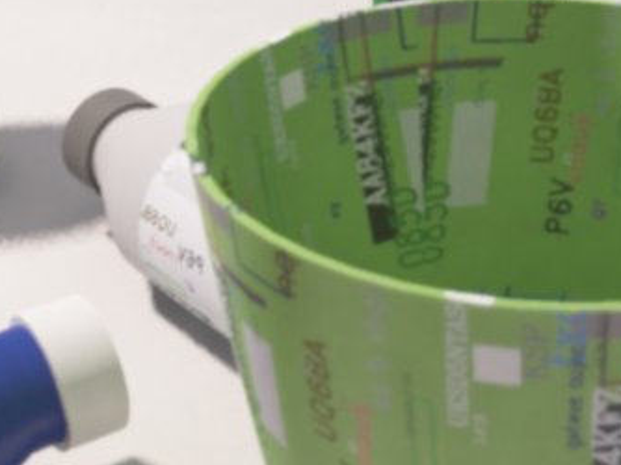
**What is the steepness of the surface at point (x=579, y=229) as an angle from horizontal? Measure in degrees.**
81°.

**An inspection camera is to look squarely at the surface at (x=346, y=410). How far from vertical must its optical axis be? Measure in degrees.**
82°.

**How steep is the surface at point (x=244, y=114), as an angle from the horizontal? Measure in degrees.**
84°.

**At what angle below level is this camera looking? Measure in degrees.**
30°.

